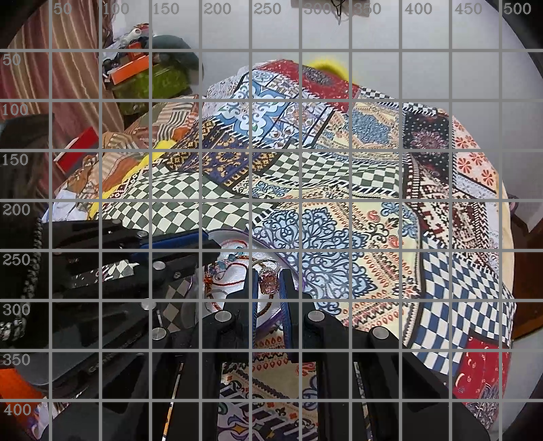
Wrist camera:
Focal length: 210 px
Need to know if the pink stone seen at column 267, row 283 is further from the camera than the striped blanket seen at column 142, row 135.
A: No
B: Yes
A: No
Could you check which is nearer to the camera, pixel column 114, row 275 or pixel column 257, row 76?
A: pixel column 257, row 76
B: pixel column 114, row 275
B: pixel column 114, row 275
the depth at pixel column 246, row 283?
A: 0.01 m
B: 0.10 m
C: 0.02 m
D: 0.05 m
B: 0.10 m
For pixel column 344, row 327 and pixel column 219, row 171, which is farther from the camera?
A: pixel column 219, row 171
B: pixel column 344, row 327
A: pixel column 219, row 171
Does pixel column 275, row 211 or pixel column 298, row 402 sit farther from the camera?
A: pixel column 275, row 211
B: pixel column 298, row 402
A: pixel column 275, row 211
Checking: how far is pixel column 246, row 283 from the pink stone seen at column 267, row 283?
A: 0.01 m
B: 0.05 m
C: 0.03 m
B: 0.05 m
